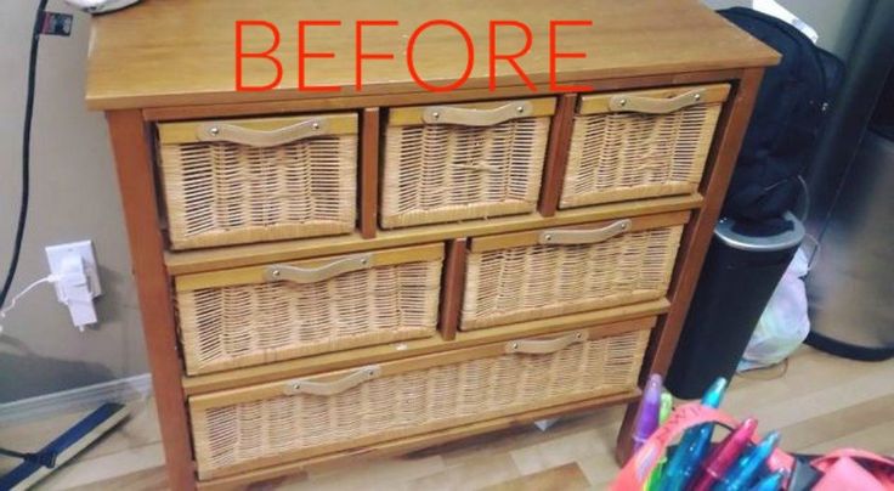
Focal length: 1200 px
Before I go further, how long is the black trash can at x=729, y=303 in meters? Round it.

0.4 meters

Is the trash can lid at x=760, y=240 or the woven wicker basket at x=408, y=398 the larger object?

The woven wicker basket

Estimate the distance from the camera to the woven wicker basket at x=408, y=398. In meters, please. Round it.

2.1 meters

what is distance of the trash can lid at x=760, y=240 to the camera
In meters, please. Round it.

2.3 meters

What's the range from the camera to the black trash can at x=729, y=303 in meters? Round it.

2.4 meters

